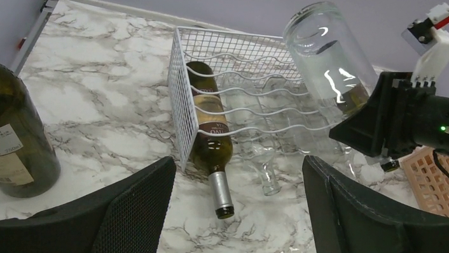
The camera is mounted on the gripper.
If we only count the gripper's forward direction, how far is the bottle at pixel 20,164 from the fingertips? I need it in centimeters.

8.8

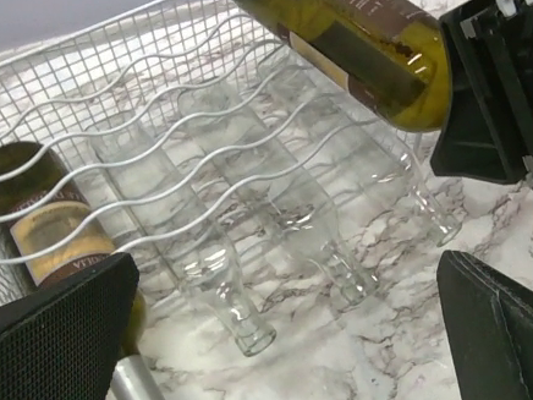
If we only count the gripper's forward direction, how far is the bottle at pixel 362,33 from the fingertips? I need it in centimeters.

23.1

